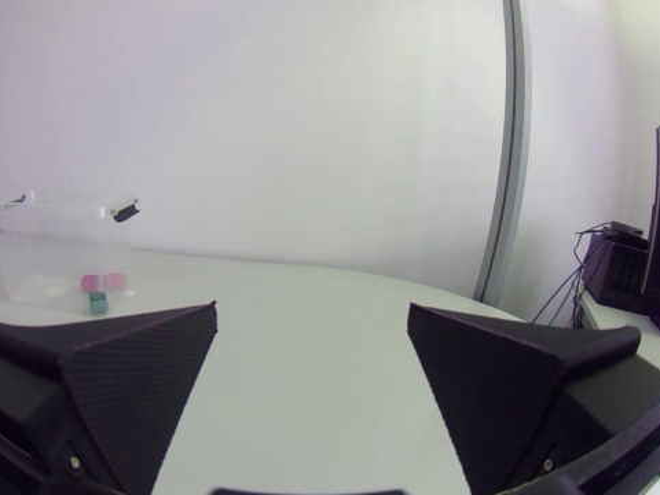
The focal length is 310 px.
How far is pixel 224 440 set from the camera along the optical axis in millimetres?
246

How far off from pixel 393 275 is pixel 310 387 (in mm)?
595

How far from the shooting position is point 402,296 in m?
0.678

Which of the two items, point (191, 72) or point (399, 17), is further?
point (399, 17)

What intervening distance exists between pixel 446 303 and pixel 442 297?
3.3 cm

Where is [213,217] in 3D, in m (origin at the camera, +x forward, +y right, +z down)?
(0.761, -0.297, -0.074)

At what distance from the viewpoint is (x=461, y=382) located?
71 mm

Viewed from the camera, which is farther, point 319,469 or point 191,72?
point 191,72

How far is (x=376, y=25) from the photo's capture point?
27.25 inches

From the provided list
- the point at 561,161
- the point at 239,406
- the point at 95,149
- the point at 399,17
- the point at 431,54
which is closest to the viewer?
the point at 239,406

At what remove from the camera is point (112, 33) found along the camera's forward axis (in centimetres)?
54.8

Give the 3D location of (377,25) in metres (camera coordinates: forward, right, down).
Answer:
(0.693, 0.138, -0.604)

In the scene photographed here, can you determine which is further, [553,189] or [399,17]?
[553,189]

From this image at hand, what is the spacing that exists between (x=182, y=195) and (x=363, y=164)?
480 mm

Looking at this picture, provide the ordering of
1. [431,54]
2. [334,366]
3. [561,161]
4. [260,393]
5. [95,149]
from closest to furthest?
[260,393], [334,366], [95,149], [431,54], [561,161]

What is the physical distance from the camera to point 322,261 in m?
0.847

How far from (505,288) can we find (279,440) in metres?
1.043

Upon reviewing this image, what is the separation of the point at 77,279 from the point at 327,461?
1.408 feet

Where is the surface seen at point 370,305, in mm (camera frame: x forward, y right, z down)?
(609, 80, 116)

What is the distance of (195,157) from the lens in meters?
0.711

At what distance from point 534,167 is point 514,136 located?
44.4cm

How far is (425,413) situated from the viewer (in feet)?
1.044

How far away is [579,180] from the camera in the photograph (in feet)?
3.253
